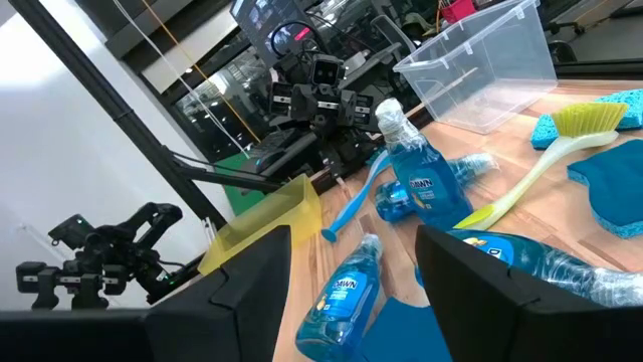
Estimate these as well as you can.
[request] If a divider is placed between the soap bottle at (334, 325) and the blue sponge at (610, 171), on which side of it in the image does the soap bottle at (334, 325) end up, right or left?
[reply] Left
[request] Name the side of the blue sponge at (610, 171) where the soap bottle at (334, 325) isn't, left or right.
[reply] Right
